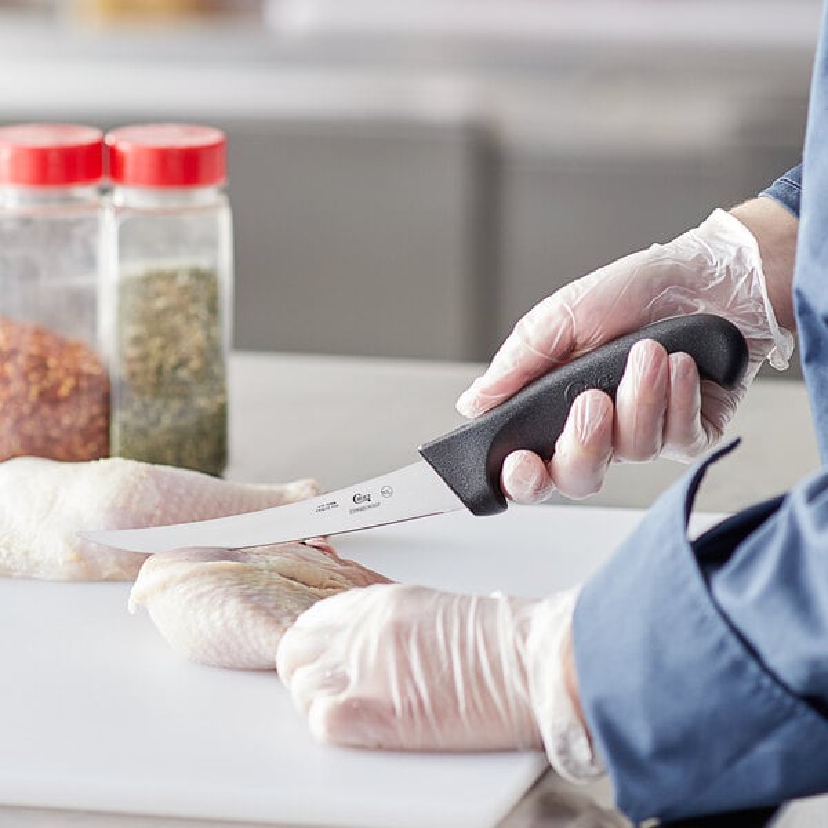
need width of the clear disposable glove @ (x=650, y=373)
3.6 in
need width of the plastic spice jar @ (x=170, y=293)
2.4 in
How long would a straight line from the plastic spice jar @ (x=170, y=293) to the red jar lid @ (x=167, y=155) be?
2.7 in
